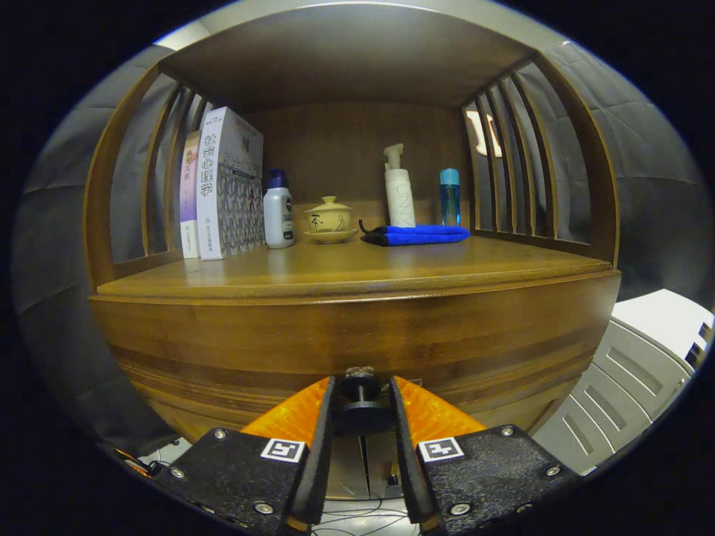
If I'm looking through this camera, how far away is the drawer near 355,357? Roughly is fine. About 14 cm.
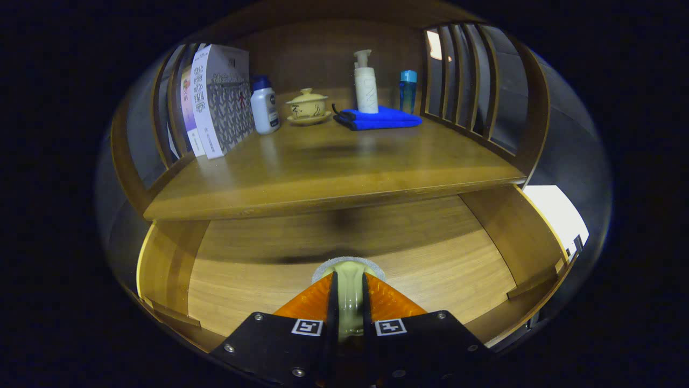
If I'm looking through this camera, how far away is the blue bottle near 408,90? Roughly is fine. About 28 cm.
